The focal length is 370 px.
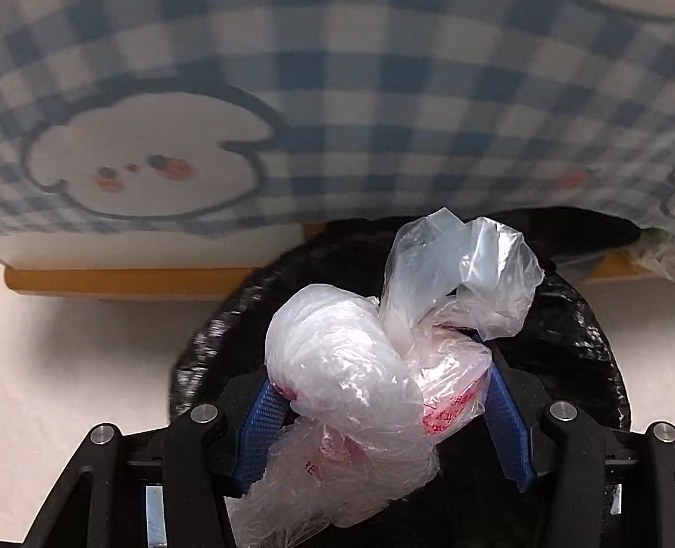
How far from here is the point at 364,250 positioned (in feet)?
0.723

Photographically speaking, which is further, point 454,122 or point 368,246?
point 368,246

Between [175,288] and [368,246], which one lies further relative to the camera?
[175,288]

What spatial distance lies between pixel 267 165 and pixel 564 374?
22.9 centimetres

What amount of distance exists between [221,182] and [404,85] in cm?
8.3

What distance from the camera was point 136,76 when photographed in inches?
3.41

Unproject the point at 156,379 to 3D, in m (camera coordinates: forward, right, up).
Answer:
(0.444, -0.249, -0.145)

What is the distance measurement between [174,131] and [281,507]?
131 millimetres

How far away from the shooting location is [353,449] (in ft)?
0.285

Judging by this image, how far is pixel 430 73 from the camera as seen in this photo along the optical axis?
92mm

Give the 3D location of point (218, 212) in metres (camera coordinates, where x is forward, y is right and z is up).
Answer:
(0.164, -0.056, 0.028)

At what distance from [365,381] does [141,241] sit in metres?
0.238

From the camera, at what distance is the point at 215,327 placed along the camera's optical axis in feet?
0.660

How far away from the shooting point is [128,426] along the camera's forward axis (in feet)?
1.373

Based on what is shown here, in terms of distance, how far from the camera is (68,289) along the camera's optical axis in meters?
0.318

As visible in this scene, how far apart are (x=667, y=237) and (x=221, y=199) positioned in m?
0.402

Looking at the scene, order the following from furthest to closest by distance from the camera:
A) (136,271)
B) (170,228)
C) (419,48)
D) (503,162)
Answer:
(136,271)
(170,228)
(503,162)
(419,48)

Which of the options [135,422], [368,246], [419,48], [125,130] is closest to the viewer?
[419,48]

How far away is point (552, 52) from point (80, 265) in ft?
1.287

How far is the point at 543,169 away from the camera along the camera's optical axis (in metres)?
0.138

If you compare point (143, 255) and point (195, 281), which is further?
point (195, 281)

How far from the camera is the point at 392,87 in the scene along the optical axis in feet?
0.322

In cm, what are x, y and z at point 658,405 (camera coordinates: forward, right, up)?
(40.6, 52.0, -23.3)
